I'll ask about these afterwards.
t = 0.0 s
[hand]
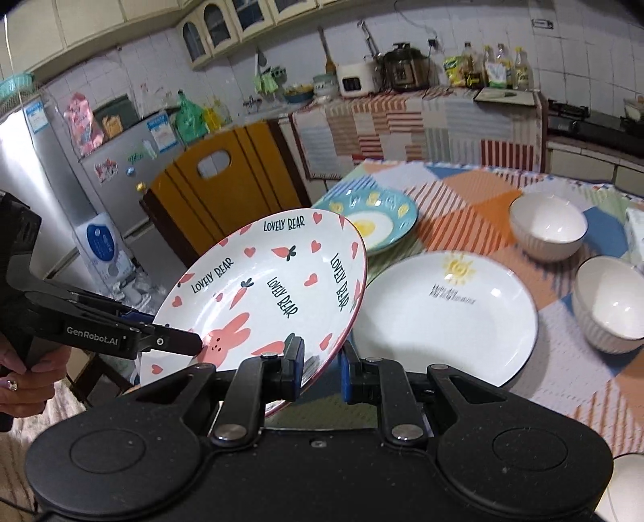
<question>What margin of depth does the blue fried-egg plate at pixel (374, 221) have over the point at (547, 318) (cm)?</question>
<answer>The blue fried-egg plate at pixel (374, 221) sits 23.2 cm further back.</answer>
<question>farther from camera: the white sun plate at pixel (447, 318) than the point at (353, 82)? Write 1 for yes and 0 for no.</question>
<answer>0</answer>
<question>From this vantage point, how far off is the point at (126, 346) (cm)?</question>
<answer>15.1 cm.</answer>
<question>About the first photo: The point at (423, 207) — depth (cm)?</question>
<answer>50.7 cm.</answer>
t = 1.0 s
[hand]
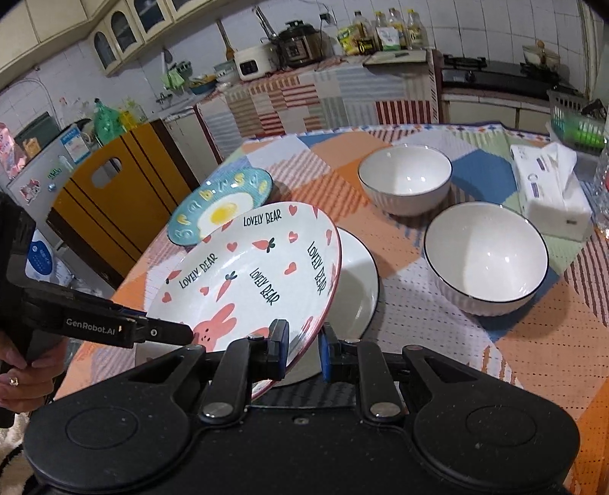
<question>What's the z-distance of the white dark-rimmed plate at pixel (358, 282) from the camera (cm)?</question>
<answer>The depth is 26.9 cm.</answer>
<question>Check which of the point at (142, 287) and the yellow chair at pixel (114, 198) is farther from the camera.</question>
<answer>It's the yellow chair at pixel (114, 198).</answer>
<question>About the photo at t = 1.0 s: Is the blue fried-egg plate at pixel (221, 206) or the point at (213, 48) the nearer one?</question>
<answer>The blue fried-egg plate at pixel (221, 206) is closer.</answer>
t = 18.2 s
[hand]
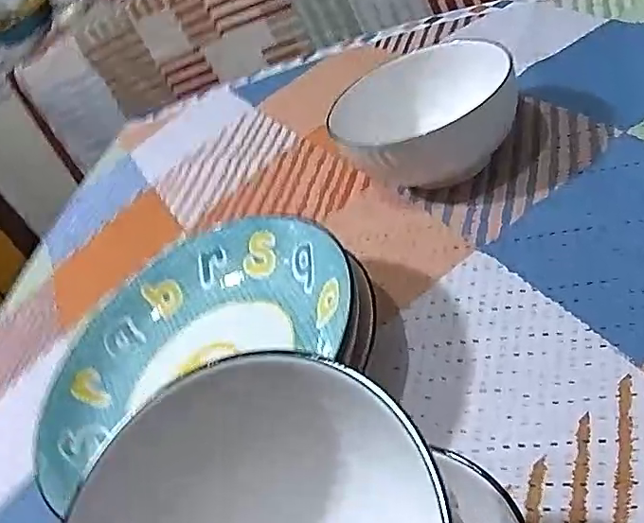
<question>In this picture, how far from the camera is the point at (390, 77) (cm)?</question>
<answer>That's 47.3 cm.</answer>
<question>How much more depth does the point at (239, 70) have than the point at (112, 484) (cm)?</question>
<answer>About 141.9 cm further away.</answer>
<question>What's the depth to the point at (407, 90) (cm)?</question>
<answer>47.4 cm or so.</answer>
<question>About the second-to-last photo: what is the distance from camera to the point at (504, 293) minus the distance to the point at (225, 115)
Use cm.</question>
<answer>Close to -125.1 cm.</answer>
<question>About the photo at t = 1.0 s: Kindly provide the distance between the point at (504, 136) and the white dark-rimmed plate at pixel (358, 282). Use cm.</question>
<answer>Close to 43.4 cm.</answer>
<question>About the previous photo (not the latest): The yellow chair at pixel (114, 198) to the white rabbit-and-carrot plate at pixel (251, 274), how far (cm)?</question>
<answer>Straight line: 60.8 cm.</answer>
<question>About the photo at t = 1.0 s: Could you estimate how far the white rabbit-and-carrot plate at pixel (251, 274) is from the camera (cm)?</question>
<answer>22.4 cm from the camera.</answer>
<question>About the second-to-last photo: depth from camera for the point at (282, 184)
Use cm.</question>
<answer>The camera is 48.8 cm from the point at (282, 184).</answer>
